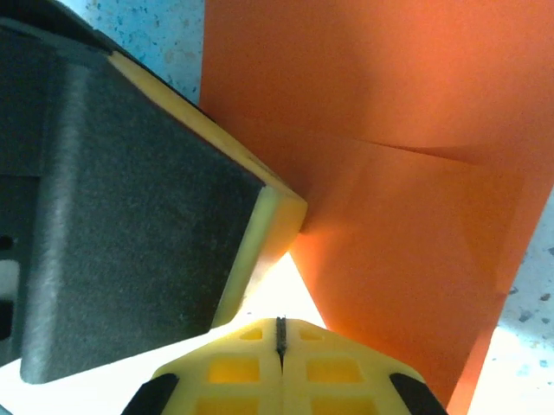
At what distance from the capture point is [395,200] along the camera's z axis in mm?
92

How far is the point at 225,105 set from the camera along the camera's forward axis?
10.8 centimetres

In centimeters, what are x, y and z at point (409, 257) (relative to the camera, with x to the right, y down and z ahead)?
(3.7, 1.3, 9.4)

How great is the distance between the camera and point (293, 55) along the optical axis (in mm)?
95

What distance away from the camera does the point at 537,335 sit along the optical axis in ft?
0.280

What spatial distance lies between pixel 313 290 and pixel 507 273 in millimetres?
54

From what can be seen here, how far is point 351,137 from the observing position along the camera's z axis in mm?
93

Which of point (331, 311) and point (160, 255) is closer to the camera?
point (160, 255)

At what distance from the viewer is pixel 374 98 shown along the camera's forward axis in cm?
8.8

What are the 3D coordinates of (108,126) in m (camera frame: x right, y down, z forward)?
(-0.023, -0.011, 0.046)

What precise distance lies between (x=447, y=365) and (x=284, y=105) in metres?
0.089

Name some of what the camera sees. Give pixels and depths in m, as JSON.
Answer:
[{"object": "creased paper", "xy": [407, 172], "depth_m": 0.089}]

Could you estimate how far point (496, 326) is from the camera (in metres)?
0.089

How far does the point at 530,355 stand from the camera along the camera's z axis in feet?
0.286

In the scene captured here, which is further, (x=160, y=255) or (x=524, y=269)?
(x=524, y=269)

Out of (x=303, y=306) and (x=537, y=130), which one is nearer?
(x=537, y=130)

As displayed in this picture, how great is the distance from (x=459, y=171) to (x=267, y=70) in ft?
0.195
